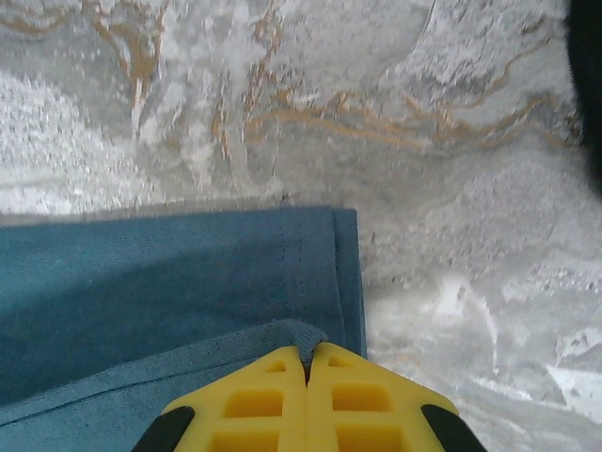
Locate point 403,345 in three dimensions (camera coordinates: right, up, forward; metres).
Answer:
(0.039, -0.046, 0.142)

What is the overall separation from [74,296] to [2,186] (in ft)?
0.165

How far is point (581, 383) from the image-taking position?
14.2 centimetres

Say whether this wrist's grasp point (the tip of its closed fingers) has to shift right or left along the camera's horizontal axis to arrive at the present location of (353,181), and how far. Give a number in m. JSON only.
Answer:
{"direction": "right", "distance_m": 0.018}

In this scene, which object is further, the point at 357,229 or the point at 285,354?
the point at 357,229

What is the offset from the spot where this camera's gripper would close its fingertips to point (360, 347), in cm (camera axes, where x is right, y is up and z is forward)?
(2.1, -1.0, 4.3)

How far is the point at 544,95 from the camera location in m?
0.136

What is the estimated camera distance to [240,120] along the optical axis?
0.137 metres

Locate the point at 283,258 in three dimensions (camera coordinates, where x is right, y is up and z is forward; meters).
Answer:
(-0.007, -0.012, 0.135)

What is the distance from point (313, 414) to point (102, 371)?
110 millimetres

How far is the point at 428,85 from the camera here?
5.37 inches

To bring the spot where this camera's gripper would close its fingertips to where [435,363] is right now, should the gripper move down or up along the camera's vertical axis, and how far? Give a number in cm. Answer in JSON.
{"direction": "down", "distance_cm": 1.8}

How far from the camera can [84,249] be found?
0.136 metres

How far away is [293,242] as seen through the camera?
135 mm

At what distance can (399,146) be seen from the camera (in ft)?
0.451

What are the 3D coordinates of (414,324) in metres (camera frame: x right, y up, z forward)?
(0.043, -0.038, 0.141)

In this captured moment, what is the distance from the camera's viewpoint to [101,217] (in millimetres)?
139

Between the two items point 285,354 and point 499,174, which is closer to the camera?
point 285,354

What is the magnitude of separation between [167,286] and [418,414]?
0.338ft

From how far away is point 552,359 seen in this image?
0.142 meters

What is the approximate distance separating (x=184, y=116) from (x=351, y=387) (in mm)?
112

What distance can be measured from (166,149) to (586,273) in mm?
167

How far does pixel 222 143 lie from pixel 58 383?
11.0 centimetres

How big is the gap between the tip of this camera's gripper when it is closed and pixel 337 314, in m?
0.042
